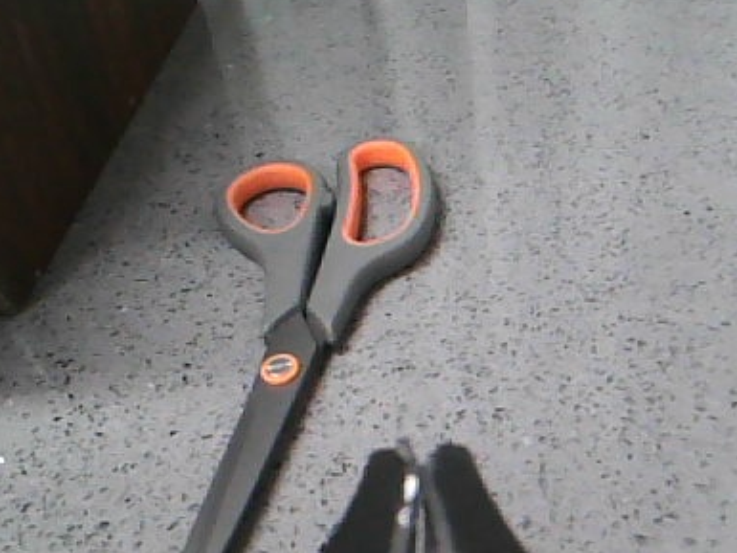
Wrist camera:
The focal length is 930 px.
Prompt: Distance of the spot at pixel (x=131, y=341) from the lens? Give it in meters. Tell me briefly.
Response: I'd say 0.297 metres.

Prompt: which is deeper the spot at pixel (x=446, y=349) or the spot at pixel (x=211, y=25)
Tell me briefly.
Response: Farther: the spot at pixel (x=211, y=25)

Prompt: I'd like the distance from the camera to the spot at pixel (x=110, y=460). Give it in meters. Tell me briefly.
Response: I'd estimate 0.260 metres.

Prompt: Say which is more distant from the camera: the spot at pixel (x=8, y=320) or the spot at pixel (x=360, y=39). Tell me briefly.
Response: The spot at pixel (x=360, y=39) is farther.

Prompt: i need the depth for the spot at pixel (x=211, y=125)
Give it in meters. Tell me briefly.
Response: That's 0.397 metres.

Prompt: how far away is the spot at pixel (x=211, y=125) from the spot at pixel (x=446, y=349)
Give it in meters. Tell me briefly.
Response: Somewhere around 0.174 metres.

